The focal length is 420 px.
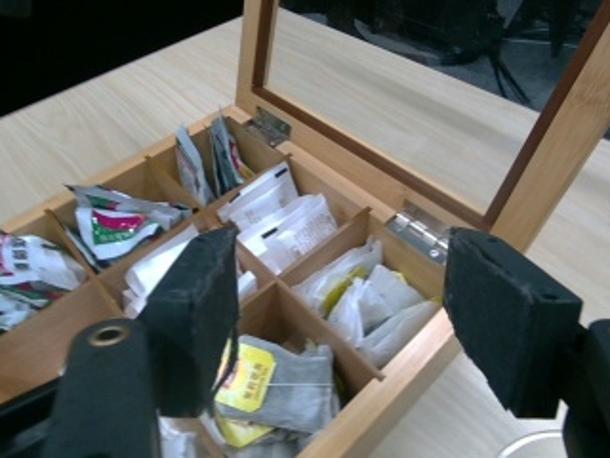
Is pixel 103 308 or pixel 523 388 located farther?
pixel 103 308

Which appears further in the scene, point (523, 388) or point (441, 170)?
point (441, 170)

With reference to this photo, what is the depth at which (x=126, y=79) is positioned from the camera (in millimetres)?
499

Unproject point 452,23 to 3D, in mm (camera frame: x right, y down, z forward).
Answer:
(72, -99, 199)

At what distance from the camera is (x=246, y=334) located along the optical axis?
0.216 m

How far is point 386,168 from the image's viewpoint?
0.783 ft

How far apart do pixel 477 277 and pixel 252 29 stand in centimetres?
25.7

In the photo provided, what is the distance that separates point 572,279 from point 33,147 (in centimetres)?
49.7

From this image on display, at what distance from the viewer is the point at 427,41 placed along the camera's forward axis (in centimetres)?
21.0

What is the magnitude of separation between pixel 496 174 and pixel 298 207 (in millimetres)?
113

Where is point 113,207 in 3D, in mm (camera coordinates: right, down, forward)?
(-119, -14, 257)

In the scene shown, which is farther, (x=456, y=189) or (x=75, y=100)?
(x=75, y=100)

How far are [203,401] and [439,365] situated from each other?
17.8cm

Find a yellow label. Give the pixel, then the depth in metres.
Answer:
(250, 374), 0.194 metres

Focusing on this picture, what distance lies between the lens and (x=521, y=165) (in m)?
0.185

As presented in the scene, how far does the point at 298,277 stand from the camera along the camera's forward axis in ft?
0.727

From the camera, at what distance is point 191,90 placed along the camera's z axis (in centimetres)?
47.4

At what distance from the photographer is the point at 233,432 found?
0.186 metres
